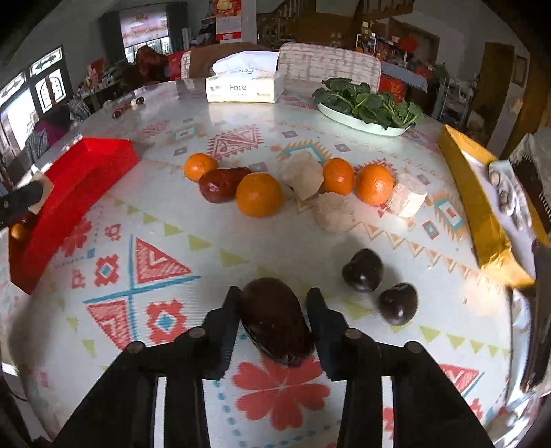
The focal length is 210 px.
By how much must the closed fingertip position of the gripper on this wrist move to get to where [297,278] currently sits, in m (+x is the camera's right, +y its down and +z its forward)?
(0.015, -0.010, 0.007)

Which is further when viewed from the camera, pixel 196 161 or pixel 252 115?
pixel 252 115

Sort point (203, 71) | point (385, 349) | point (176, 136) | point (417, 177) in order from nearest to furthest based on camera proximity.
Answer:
1. point (385, 349)
2. point (417, 177)
3. point (176, 136)
4. point (203, 71)

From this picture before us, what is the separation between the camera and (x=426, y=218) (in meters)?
0.169

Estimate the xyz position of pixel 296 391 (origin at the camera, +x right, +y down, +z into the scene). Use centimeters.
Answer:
(1.3, 8.4, 9.4)

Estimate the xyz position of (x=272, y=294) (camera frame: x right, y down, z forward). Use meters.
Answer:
(0.000, 0.028, 0.104)

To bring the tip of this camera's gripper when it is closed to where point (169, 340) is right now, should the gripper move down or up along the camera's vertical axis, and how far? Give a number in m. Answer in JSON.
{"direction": "down", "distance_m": 0.027}

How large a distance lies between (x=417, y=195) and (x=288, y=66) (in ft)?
2.632

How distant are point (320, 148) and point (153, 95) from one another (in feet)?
2.028

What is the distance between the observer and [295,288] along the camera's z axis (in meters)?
0.132

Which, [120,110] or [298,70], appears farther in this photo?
[298,70]

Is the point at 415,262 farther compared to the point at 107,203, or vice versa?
the point at 107,203

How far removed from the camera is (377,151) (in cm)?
23.8

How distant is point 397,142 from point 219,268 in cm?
30.9

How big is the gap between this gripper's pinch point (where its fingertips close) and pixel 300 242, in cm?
4.5

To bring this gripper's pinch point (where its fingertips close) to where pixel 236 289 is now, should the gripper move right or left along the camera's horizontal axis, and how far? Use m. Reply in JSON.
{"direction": "left", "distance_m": 0.021}

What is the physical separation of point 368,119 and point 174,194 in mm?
263

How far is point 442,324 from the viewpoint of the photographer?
0.109 metres

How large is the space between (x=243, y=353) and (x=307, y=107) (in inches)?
14.93

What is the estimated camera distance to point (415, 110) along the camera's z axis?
228 millimetres

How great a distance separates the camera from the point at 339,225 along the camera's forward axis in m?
0.149

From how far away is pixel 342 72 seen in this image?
1.932ft

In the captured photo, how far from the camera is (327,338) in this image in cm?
7.6

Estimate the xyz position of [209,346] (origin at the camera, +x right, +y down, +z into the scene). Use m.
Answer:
(-0.025, 0.043, 0.073)

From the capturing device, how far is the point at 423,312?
116 millimetres

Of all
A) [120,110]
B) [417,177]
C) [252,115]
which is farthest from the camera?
[120,110]

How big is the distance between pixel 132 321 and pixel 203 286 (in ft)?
0.196
